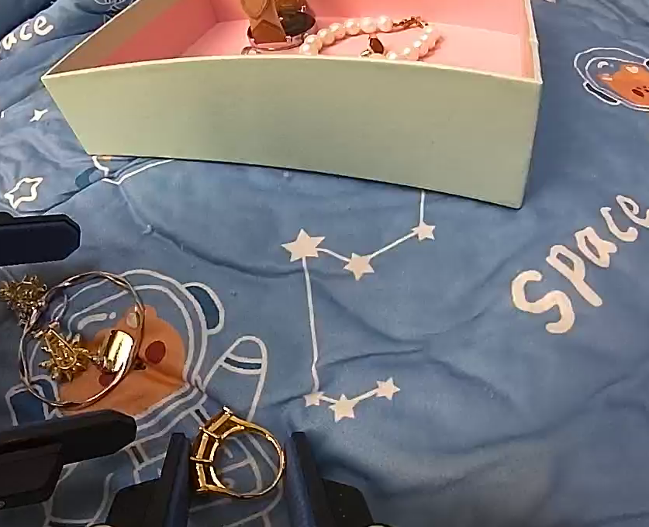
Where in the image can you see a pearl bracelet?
(378, 34)

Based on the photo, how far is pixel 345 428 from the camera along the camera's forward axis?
0.384 ft

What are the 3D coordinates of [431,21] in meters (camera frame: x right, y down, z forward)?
(0.068, -0.142, 0.251)

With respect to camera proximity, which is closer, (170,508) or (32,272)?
(170,508)

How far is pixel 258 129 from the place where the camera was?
0.167 m

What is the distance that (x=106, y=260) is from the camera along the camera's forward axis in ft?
0.538

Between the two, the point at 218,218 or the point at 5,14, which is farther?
the point at 5,14

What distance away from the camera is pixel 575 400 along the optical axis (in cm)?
11.2

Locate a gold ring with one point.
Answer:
(232, 462)

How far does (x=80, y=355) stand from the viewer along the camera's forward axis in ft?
0.454

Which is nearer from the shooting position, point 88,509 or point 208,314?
point 88,509

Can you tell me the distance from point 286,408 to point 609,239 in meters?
0.120

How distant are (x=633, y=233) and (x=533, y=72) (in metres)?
0.065

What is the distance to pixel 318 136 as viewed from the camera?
0.161 meters

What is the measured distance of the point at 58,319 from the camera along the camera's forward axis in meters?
0.149

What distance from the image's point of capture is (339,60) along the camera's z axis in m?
0.135

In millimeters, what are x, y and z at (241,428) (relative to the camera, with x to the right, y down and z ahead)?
(-21, 43, 119)

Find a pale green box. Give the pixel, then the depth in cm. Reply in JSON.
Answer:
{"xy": [298, 115], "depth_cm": 15.7}

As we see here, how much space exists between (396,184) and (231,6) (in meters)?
0.201

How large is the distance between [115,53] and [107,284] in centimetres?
13.7
